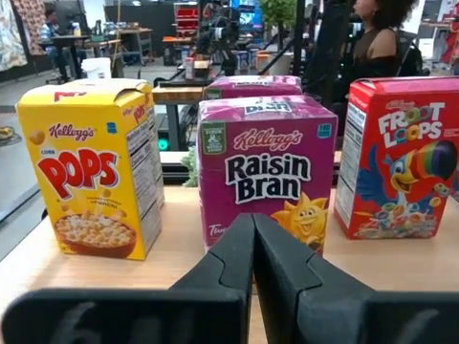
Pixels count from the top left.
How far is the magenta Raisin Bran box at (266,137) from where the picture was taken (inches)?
Roughly 6.4 in.

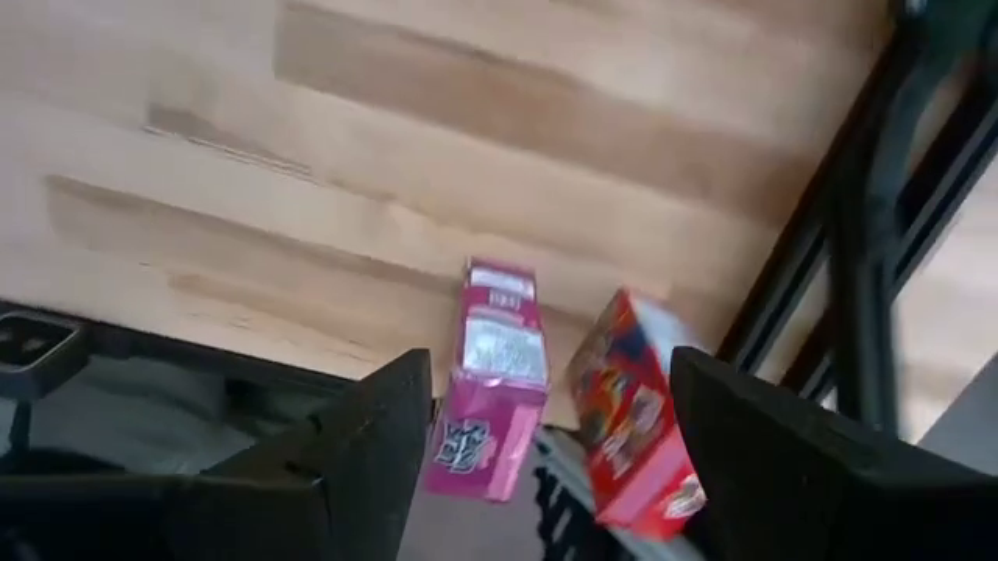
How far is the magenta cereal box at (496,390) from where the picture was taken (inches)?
Roughly 8.1 in.

